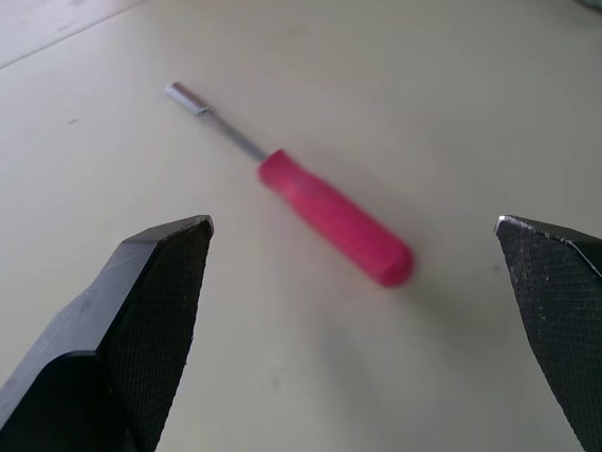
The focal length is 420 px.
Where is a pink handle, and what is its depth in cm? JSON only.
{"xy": [371, 246], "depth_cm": 17.1}
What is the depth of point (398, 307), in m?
0.174
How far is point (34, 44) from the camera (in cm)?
29.4
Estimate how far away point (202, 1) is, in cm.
29.6
